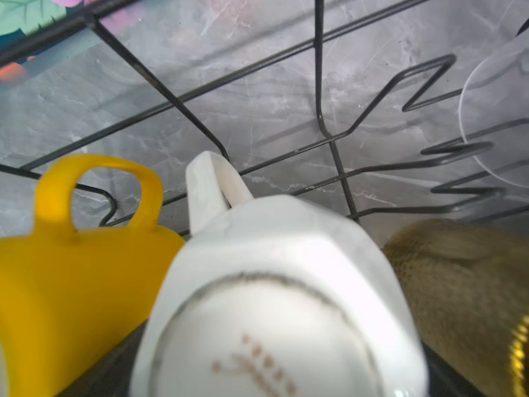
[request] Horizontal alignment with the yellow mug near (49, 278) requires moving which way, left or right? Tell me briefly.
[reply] Left, I think.
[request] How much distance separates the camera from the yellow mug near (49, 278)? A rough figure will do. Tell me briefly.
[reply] Roughly 8 cm.
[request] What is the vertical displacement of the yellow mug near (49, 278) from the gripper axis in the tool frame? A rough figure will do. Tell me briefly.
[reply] Should be 3 cm up.
